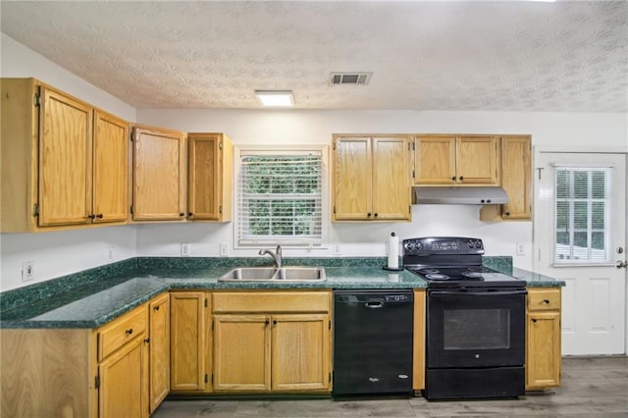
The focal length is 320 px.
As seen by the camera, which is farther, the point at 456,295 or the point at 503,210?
the point at 503,210

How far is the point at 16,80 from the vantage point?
171 centimetres

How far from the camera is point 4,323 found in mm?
1688

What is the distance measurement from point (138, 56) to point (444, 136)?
2570 millimetres

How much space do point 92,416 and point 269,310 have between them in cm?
123

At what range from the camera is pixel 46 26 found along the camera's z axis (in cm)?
183

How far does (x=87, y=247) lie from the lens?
2.64 metres

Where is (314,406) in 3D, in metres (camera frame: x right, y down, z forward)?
(0.00, 1.56, 2.56)

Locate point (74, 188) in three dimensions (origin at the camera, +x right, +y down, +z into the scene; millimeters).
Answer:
(-1468, -123, 1979)

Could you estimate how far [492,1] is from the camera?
1583 mm

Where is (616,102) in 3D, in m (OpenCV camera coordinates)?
(2.88, -1.01, 3.07)

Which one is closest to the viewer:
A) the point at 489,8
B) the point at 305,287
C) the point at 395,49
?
the point at 489,8

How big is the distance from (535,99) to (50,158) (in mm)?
3775

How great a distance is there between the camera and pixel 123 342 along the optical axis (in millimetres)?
1963

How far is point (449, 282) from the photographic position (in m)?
2.63

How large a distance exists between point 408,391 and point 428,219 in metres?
1.60

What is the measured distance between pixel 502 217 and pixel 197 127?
10.3 feet

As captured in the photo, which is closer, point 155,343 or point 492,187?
point 155,343

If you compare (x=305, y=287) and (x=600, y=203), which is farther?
(x=600, y=203)

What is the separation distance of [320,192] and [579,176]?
2747mm

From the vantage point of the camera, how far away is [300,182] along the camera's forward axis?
10.9ft

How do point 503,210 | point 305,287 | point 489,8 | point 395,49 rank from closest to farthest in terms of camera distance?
point 489,8 → point 395,49 → point 305,287 → point 503,210

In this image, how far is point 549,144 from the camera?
3.36 meters
